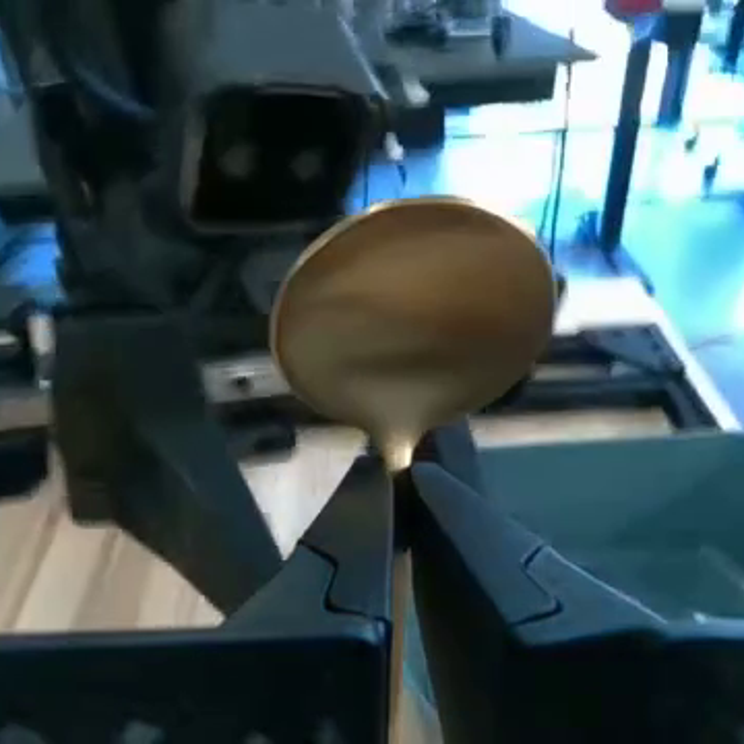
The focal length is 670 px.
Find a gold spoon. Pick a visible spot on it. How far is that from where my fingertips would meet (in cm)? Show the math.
Where the fingertips would meet: pixel (415, 486), depth ≈ 10.9 cm
Gold spoon: pixel (416, 298), depth ≈ 10.2 cm
Forward = object depth − fingertip depth = 10.2 − 10.9 = -0.7 cm
Right of the fingertips ≈ 0.0 cm
Down from the fingertips ≈ -3.0 cm
Distance = √(forward² + right² + down²) = √((-0.7)² + 0.0² + (-3.0)²) = 3.1 cm
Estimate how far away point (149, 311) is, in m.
0.160
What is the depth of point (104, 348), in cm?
14.5
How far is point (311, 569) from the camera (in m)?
0.068
